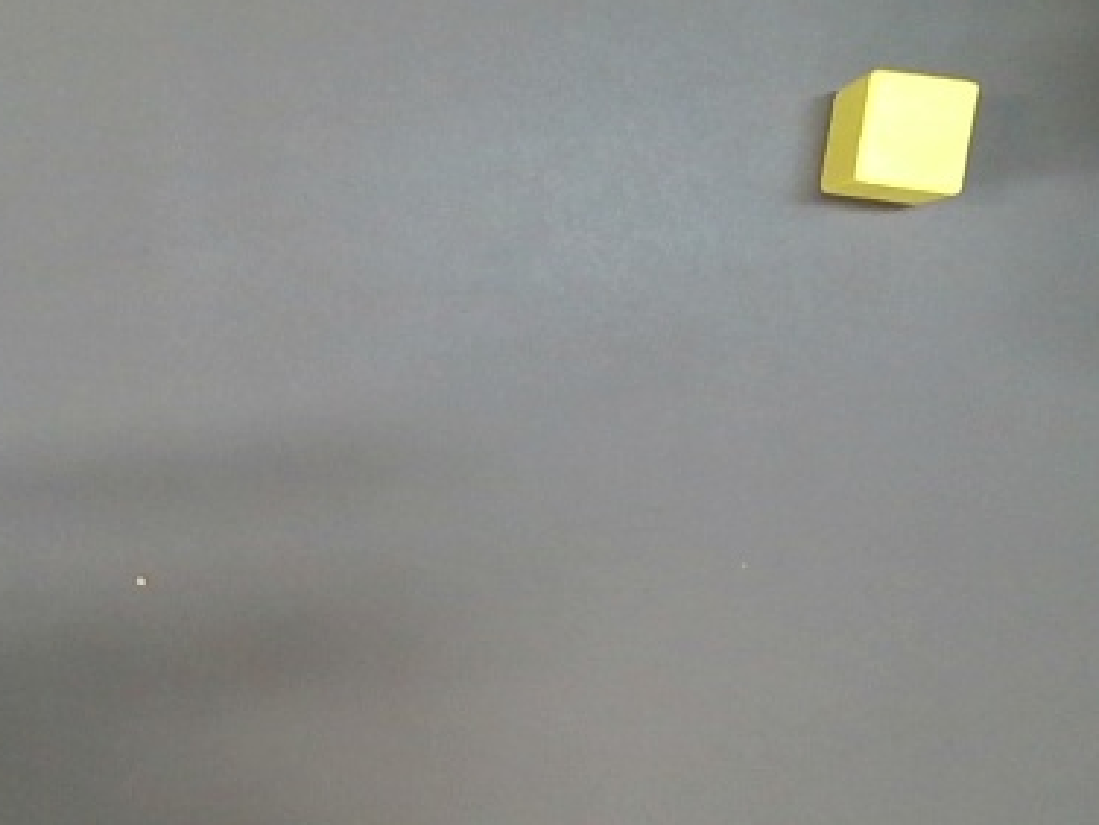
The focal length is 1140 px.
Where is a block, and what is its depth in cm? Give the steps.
Position in the image: (901, 133)
Opposite edges: (828, 129), (970, 146)
Apparent size = √((970 - 828)² + (146 - 129)²) = 143 px
Physical size ≈ 6.4 cm
Distance = focal length · physical size / apparent size = 1140 · 6.4 / 143 = 51.0 cm
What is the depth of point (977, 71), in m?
0.544
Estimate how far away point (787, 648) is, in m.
0.596
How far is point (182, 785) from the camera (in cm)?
61.4
